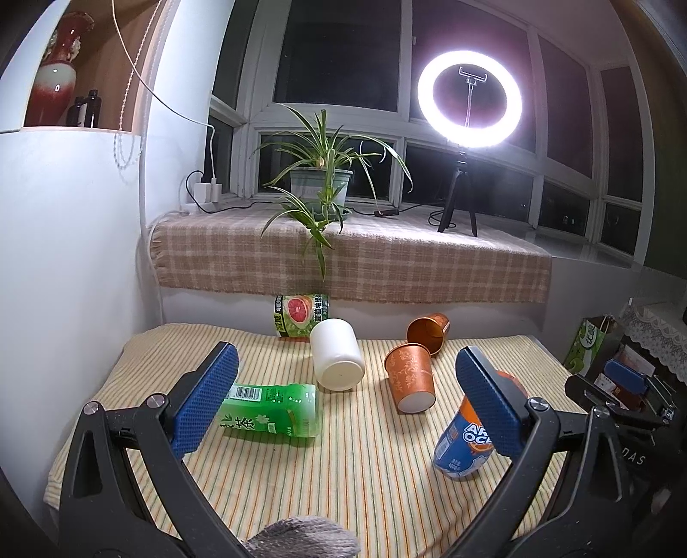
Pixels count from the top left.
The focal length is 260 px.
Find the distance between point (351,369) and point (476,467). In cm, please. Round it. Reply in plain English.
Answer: About 21cm.
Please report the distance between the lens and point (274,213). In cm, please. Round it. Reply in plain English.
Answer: Estimated at 63cm.
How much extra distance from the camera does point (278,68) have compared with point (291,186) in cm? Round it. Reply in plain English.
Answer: Around 37cm, I think.
